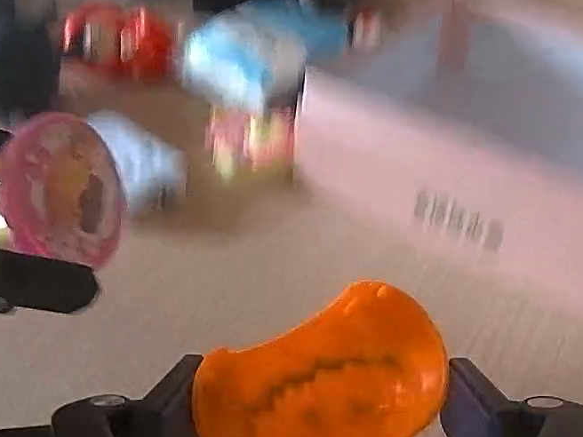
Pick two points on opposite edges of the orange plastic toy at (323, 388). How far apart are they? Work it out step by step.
True span: about 4.6 cm
Edge pixels: (193, 385), (447, 391)
Span in pixels = sqrt((447 - 193)^2 + (391 - 385)^2) = 254 px
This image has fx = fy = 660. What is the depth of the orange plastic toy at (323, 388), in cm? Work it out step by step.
Depth = focal length * true span / span in pixels = 660 * 4.6 / 254 = 12.0 cm
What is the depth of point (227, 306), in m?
0.31
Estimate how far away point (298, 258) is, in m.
0.34
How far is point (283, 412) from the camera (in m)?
0.12
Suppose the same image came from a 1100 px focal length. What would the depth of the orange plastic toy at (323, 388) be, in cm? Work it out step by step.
Depth = focal length * true span / span in pixels = 1100 * 4.6 / 254 = 19.9 cm
